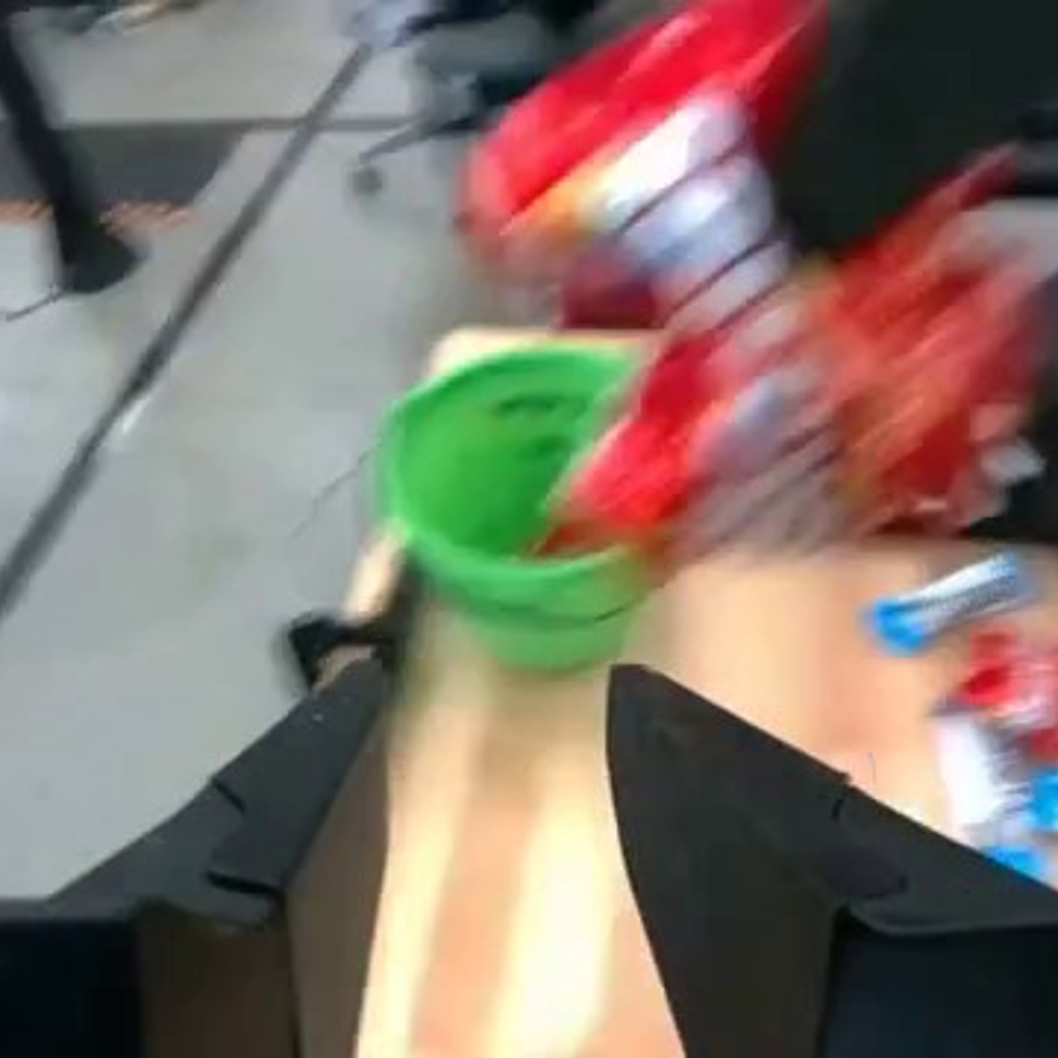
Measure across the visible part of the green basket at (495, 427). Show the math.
Real size ≈ 17.4 cm
Opposite edges: (500, 356), (525, 664)
Size in pixels = sqrt((525 - 500)^2 + (664 - 356)^2) = 309 px
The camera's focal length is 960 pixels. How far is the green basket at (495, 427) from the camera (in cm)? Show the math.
Distance from the camera = focal length * real size / size in pixels = 960 * 17.4 / 309 = 54.1 cm
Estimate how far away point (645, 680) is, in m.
0.101
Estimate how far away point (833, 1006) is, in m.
0.062
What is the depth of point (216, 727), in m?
1.556
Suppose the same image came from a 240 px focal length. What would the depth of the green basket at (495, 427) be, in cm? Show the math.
Distance from the camera = focal length * real size / size in pixels = 240 * 17.4 / 309 = 13.5 cm
